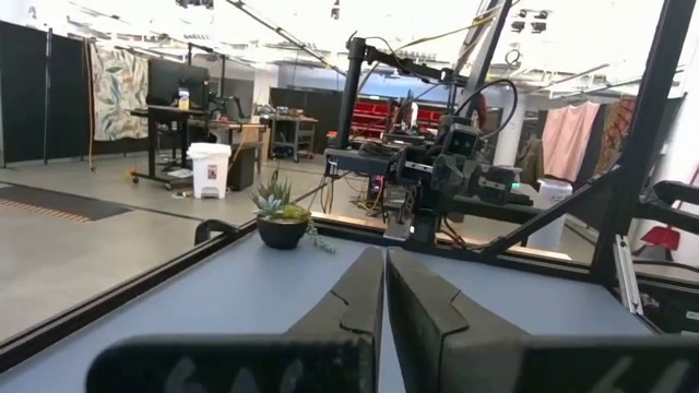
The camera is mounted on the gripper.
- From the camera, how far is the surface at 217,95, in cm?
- About 495.2 cm
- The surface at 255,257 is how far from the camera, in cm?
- About 63.3 cm
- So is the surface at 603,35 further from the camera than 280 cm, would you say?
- Yes
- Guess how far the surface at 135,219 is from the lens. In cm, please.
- About 327.3 cm
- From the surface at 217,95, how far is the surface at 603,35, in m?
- About 4.948 m
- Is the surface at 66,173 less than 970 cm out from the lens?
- Yes
